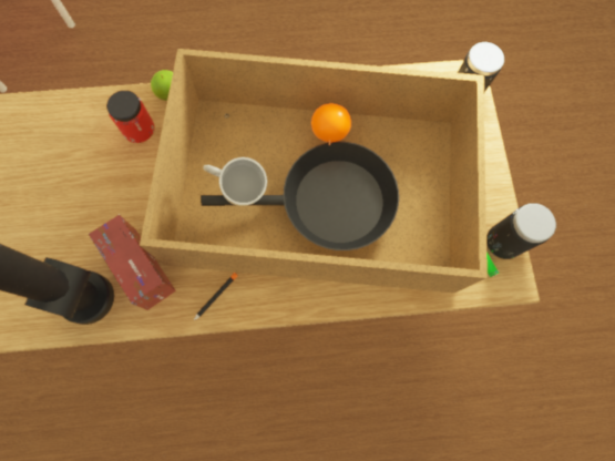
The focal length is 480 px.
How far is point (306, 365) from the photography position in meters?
1.637

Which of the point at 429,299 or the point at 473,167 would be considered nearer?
the point at 473,167

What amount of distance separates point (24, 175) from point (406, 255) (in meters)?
0.838

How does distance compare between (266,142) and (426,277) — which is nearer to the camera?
(426,277)

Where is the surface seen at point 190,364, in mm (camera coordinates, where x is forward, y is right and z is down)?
(1626, -395, 449)

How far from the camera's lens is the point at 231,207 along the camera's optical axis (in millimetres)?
1032

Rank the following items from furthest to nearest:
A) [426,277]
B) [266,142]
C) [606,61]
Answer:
[606,61] → [266,142] → [426,277]

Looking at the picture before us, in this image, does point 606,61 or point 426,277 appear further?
point 606,61

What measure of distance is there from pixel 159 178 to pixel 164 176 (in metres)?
0.030

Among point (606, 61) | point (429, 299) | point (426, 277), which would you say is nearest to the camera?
point (426, 277)

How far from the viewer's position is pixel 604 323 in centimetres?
170.6

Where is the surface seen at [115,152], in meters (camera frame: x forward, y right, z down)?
(1.062, -0.424, -0.173)

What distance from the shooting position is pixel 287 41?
1.988 meters

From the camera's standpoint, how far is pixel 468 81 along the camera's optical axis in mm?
947

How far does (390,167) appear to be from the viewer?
1068 millimetres

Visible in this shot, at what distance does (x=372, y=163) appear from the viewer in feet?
3.417

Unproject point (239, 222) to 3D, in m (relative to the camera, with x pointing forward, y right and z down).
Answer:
(1.023, -0.143, -0.018)

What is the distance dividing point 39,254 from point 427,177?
83.7 centimetres

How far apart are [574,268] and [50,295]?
5.537 feet

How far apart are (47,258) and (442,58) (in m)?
1.707

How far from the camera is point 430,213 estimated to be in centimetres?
104.1

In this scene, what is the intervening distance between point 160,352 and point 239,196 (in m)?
0.898

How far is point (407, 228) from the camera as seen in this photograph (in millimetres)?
1030
